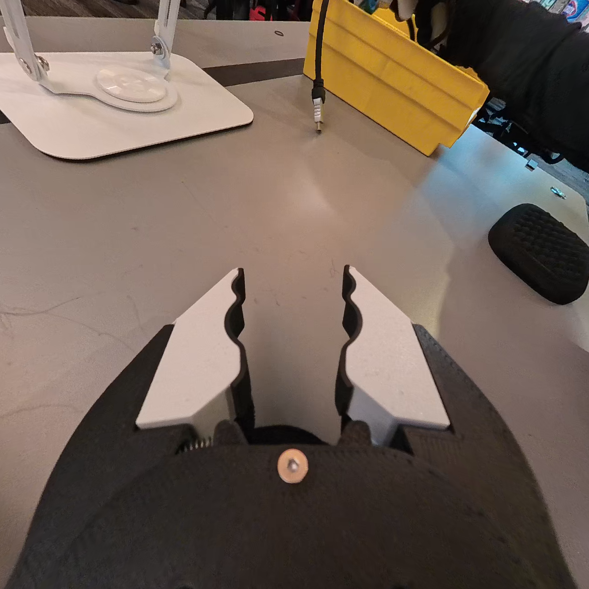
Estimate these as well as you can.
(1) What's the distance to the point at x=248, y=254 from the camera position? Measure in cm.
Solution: 20.8
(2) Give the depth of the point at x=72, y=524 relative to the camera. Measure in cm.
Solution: 4.5
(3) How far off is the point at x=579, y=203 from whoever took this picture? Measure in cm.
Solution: 50.7
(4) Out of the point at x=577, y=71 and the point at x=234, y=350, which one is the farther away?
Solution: point at x=577, y=71
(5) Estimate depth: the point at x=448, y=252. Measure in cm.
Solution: 29.0
